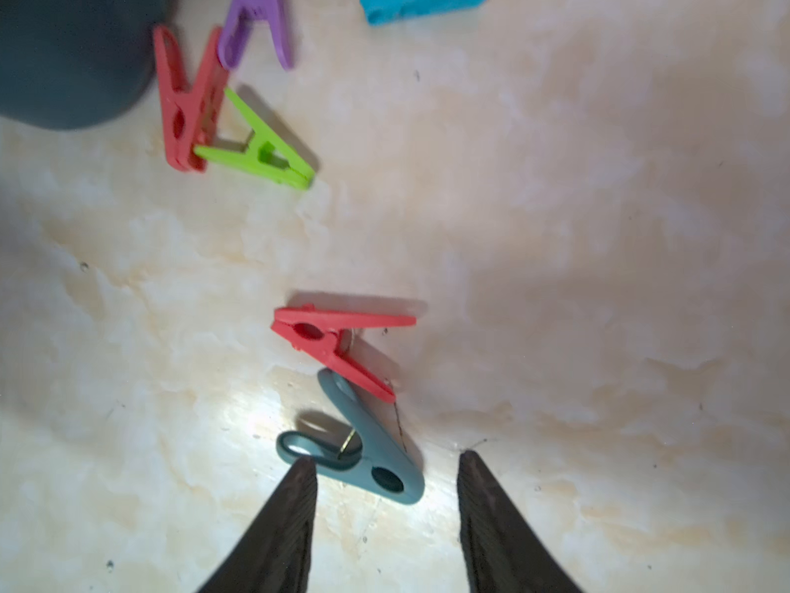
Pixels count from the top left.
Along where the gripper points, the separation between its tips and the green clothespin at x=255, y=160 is 8.2 centimetres.
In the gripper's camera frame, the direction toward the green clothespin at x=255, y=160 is up.
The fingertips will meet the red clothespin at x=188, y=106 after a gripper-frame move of 8.4 centimetres left, 8.9 centimetres up and 9.0 centimetres forward.
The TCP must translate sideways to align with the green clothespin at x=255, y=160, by 5.7 centimetres left.
